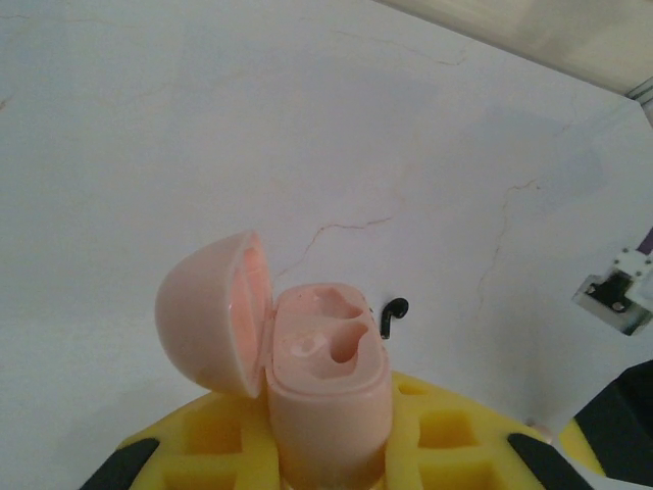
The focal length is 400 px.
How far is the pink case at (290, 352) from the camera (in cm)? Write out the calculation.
Real size: about 4.5 cm
Opposite edges: (194, 253), (383, 448)
Size in the image = sqrt((383 - 194)^2 + (448 - 253)^2) = 272 px
Distance from the camera = focal length * real size / size in the image = 400 * 4.5 / 272 = 6.6 cm
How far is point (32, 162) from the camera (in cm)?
22.9
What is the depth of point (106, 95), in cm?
26.6
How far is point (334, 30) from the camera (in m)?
0.405
